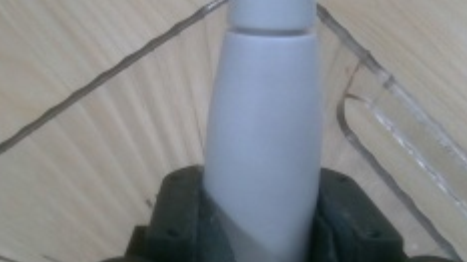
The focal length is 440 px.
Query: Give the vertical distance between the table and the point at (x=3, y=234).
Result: 0 millimeters
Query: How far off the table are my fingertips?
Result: 76 millimeters
